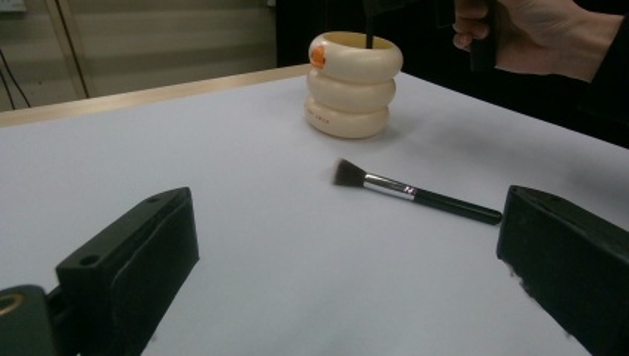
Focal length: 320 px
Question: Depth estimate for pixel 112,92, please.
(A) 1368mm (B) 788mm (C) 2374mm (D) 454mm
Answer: A

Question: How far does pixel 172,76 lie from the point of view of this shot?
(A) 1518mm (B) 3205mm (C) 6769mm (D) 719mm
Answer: A

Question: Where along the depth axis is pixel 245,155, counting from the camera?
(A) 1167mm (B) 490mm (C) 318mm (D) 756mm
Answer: C

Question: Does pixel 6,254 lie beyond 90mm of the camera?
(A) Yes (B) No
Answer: A

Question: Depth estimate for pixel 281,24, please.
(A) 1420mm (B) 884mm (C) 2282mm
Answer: A

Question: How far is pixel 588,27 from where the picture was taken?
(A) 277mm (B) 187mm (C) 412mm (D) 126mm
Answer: A

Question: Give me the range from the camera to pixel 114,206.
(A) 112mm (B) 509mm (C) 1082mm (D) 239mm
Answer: D

